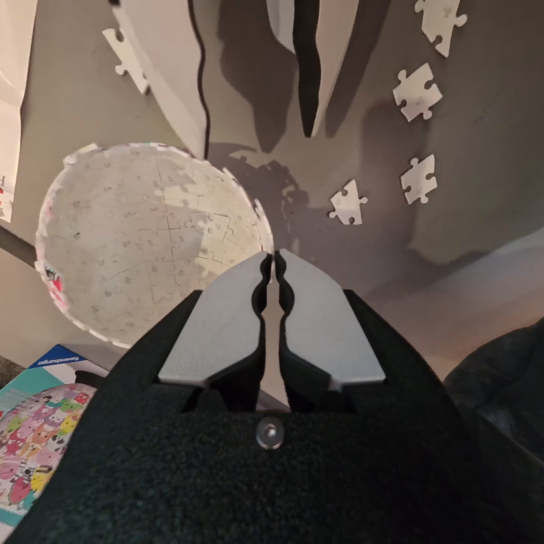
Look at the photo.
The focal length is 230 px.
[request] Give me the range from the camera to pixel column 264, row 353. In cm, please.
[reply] Roughly 7.6 cm from the viewpoint.
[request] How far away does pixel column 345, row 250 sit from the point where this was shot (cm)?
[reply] Estimated at 23.2 cm.
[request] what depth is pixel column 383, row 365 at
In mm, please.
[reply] Estimated at 66 mm.
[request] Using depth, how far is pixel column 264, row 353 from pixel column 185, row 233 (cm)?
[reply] Somewhere around 16.6 cm.
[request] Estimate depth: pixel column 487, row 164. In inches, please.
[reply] The camera is 7.7 in from pixel column 487, row 164.
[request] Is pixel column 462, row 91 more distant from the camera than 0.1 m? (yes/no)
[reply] Yes.
